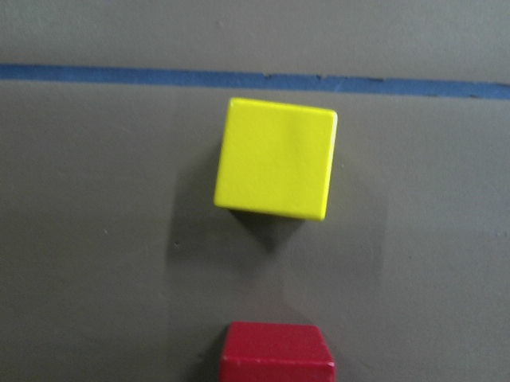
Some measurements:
narrower than 2 cm, the yellow block near (279,145)?
[A] No
[B] Yes
A
Find the distance between the red block near (260,352) and the camera.
[A] 26 cm
[B] 17 cm
B
Estimate the distance from the camera to the yellow block near (279,145).
[A] 33 cm
[B] 16 cm
B
